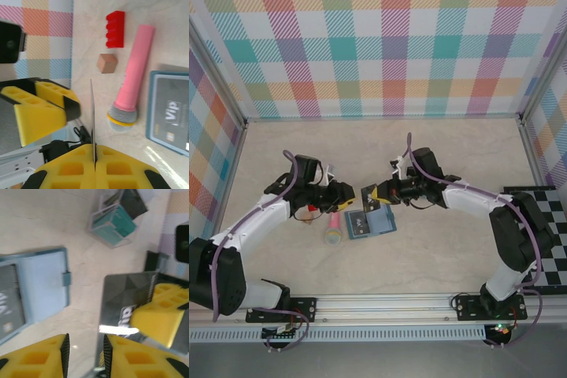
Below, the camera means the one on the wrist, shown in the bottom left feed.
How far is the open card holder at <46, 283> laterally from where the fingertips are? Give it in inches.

left: 2.2 inches

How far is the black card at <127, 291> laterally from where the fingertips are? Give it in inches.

right: 1.2 inches

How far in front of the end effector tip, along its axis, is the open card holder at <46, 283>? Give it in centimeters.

approximately 13.1 centimeters

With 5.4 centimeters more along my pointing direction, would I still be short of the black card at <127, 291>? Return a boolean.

false

